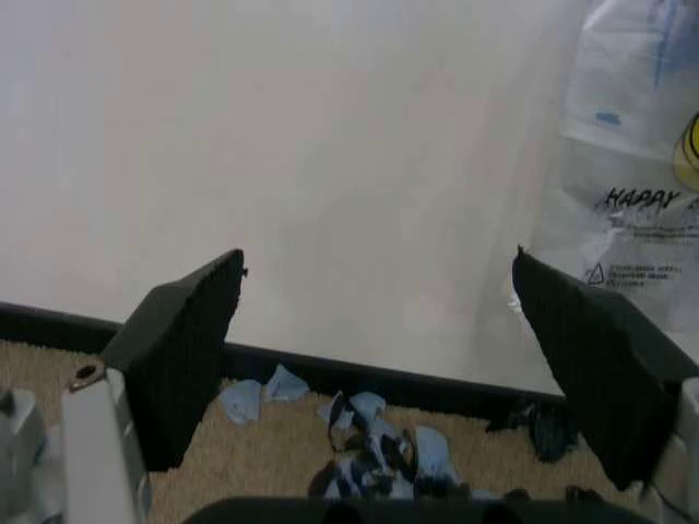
(1) Tell me how far into the scene point <199, 205> sits, measured from the camera. [cm]
Solution: 40.0 cm.
(2) Tell me how far into the scene point <555, 354> sits, measured from the camera. [cm]
Solution: 10.4 cm.
(3) Tell me how far into the scene point <294, 205> sits, measured from the camera. [cm]
Solution: 39.8 cm.
(4) Tell me how far into the scene point <185, 157> sits, measured from the camera. [cm]
Solution: 37.6 cm.
(5) Tell me how far into the scene point <179, 407> sits, measured from the camera. [cm]
Solution: 8.9 cm.
(6) Tell me how far into the scene point <334, 126> sits, measured from the camera. [cm]
Solution: 36.1 cm.
